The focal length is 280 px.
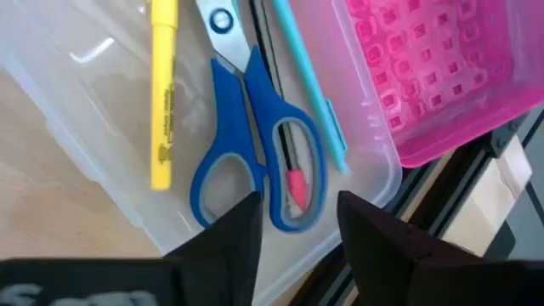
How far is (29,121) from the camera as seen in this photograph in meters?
0.12

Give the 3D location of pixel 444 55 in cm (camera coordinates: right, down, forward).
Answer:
(11.2, -6.5, 17.9)

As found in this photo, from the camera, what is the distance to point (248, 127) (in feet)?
0.47

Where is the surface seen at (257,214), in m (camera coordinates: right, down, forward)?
(-0.005, 0.019, 0.086)

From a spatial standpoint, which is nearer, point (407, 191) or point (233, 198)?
point (233, 198)

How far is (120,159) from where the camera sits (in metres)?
0.13

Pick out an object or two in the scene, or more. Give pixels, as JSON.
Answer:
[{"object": "yellow pen", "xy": [163, 93]}]

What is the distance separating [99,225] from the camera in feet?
0.43

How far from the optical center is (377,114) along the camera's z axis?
0.524ft

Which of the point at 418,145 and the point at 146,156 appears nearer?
the point at 146,156

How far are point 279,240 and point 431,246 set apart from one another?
113 mm

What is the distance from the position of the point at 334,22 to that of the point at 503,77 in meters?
0.14

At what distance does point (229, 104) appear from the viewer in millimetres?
137

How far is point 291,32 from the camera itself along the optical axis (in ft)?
0.48

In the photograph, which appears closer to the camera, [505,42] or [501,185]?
[505,42]

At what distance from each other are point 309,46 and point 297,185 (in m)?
0.08

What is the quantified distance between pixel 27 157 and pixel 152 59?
0.07 metres

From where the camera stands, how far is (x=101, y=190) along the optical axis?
13.1cm
